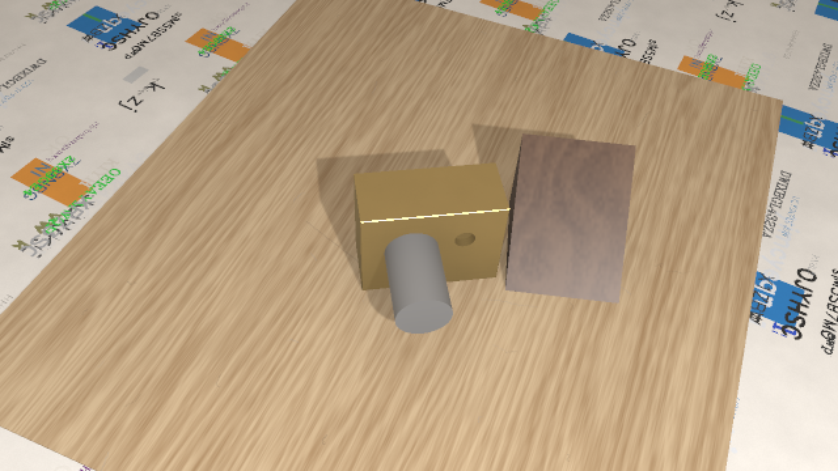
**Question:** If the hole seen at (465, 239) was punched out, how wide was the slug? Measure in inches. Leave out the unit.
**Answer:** 0.5

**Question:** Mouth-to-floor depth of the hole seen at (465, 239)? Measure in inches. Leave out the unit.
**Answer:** 0.2

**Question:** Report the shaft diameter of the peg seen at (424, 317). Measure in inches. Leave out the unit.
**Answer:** 1.3

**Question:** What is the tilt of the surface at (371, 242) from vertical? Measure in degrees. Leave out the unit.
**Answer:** 0

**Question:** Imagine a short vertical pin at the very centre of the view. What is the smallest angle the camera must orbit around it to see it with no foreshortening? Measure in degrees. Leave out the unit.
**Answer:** 50

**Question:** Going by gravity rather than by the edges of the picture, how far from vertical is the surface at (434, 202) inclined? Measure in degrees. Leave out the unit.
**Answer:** 90

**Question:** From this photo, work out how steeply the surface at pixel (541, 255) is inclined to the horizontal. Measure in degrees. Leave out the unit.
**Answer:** 39

